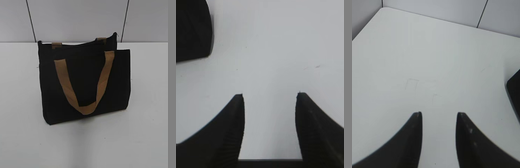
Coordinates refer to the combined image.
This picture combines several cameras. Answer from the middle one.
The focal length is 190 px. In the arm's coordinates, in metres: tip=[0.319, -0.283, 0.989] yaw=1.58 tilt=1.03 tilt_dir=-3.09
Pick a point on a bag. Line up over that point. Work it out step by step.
Bag: at (181, 24)
Where the gripper would land: (276, 161)
Error right in the image ≈ -0.175 m
Error up in the image ≈ 0.233 m
Image right, in the arm's axes = (cos(yaw), sin(yaw)) = (cos(1.58), sin(1.58)) = (-0.009, 1.000)
Image up, in the arm's axes = (-sin(yaw), cos(yaw)) = (-1.000, -0.009)
Move = error right × image right + error up × image up = -0.175 × (-0.009, 1.000) + 0.233 × (-1.000, -0.009) = (-0.231, -0.177) m
Target = tip + move = (0.319, -0.283) + (-0.231, -0.177) = (0.088, -0.460) m
Length of the move = √((-0.231)² + (-0.177)²) = 0.291 m
Lined up to begin with (within 0.02 m)? 0.291 ≥ 0.02, so no
